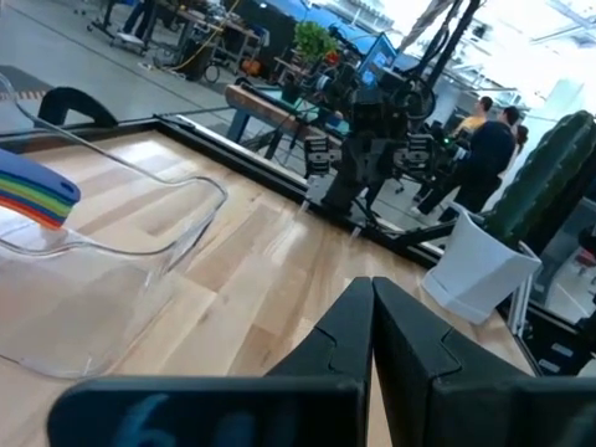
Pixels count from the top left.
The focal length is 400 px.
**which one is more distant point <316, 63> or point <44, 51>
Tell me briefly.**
Point <44, 51>, I'd say.

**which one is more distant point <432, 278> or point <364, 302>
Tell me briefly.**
Point <432, 278>, I'd say.

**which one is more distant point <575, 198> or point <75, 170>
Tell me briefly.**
Point <575, 198>, I'd say.

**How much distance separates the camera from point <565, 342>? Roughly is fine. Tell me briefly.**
Roughly 75 centimeters.

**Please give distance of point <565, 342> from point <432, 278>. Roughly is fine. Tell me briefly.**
About 36 centimeters apart.

